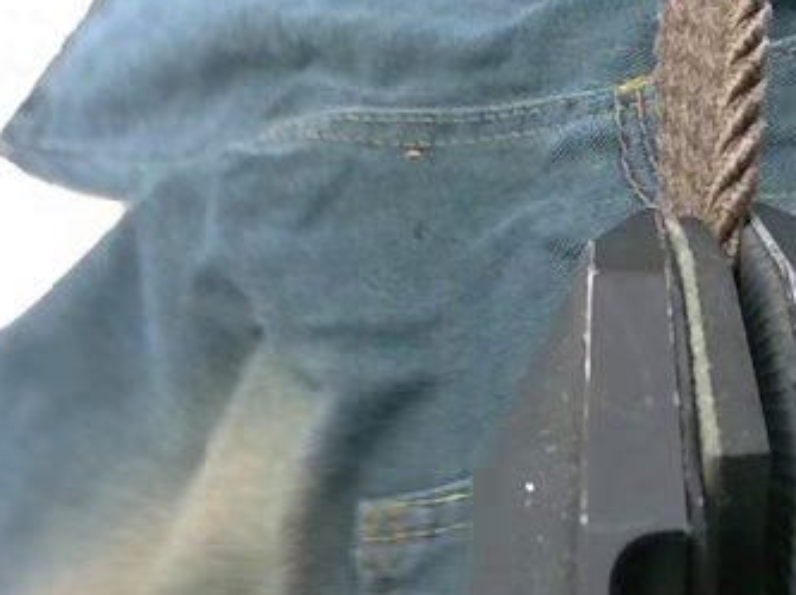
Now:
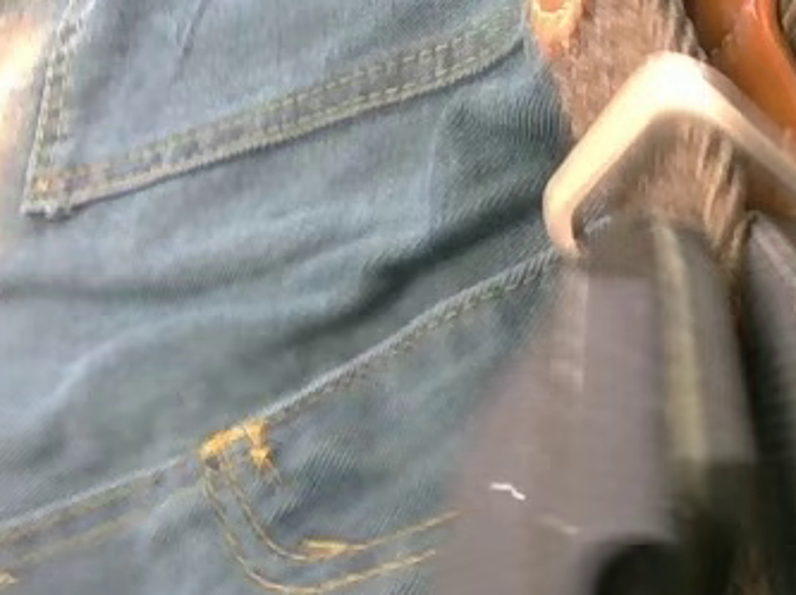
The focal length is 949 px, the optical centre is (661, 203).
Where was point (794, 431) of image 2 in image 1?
on the gripper
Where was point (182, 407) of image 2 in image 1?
[611, 51]
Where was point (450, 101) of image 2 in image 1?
out of view
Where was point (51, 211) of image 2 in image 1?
out of view
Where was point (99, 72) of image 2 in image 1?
out of view
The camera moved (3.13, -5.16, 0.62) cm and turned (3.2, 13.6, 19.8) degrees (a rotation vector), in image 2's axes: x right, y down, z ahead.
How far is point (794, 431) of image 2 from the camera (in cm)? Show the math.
In image 1: it moves with the camera, so can't triangulate
Depth by eye ≈ 6.7 cm
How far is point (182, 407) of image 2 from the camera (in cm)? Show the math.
In image 1: (611, 51)
Lens distortion: small
Corrected for the turn = (611, 51) rotated by (-3.2, -13.6, -19.8) degrees = (341, 165)
Parallax in y = 165 - 407 = -242 px
Pixels from centre = 165 - 203 = -38 px
Depth = (focal length · move down - pixels from centre · move ahead) / parallax = (949 · (-5.16) - (-38) · 0.62) / (-242) = (-4896.84 - (-23.56)) / (-242) = -4873.28 / (-242) = 20.1 cm
